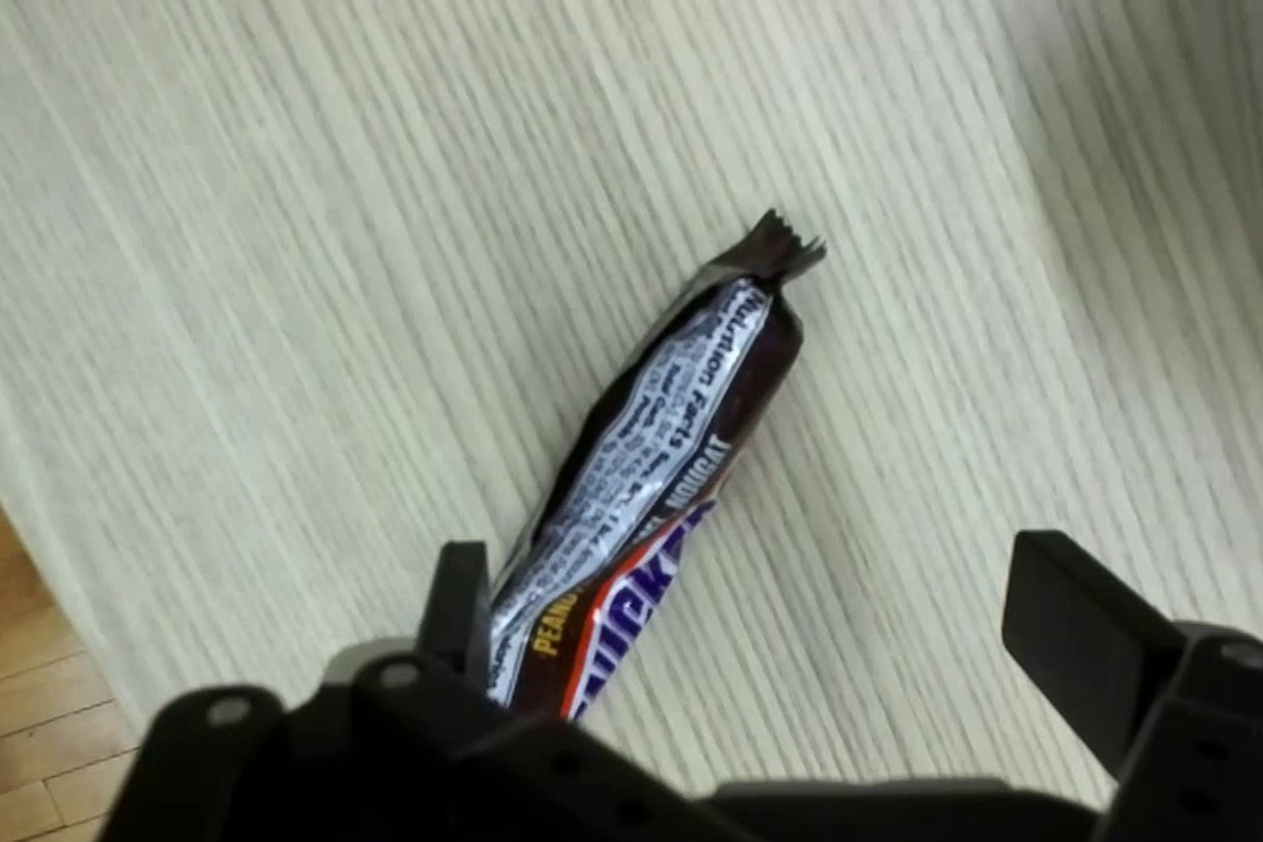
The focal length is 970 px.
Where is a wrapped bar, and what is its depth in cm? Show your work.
Location: (645, 491)
Edge pixels: (581, 426), (713, 501)
Span in the image = √((713 − 581)² + (501 − 426)²) = 152 px
True span ≈ 3.0 cm
Distance from the camera = focal length × true span / span in the image = 970 × 3.0 / 152 = 19.1 cm
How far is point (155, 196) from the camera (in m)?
0.204
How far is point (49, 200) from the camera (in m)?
0.205
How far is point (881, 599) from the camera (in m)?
0.220
